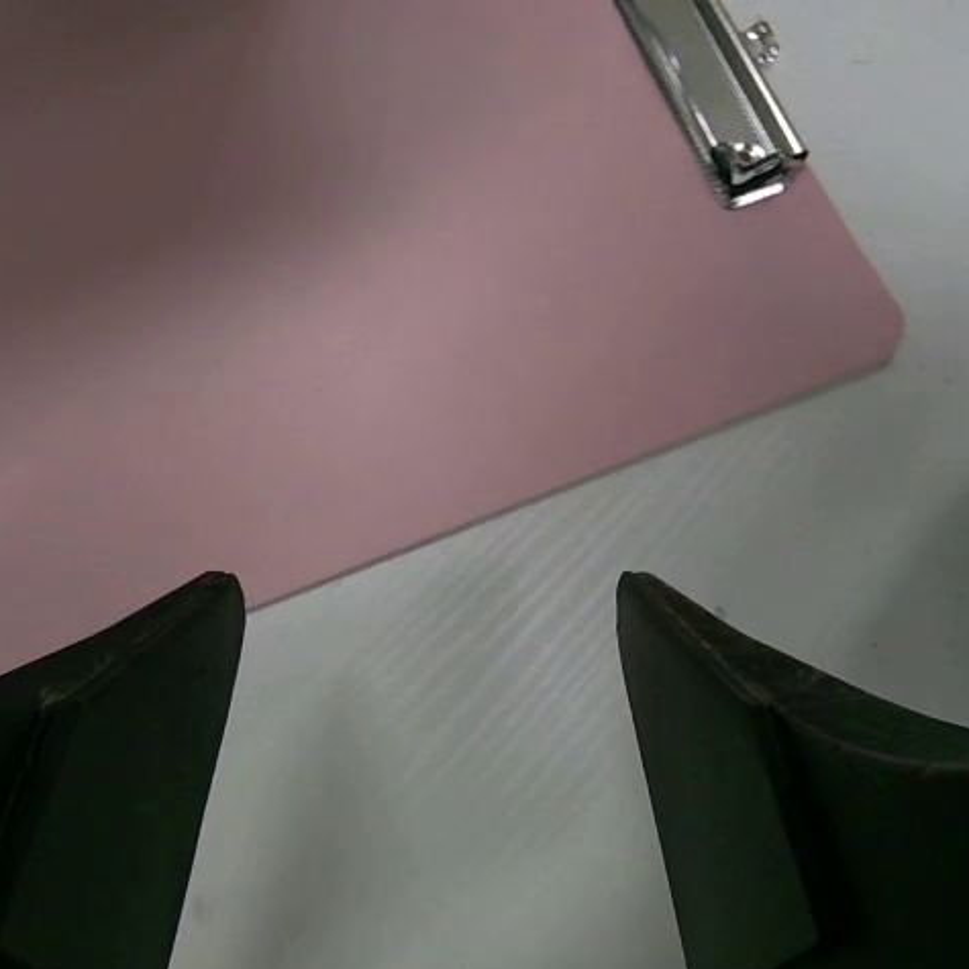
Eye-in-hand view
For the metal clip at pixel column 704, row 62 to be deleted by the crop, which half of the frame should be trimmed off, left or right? Right
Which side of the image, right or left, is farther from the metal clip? Left
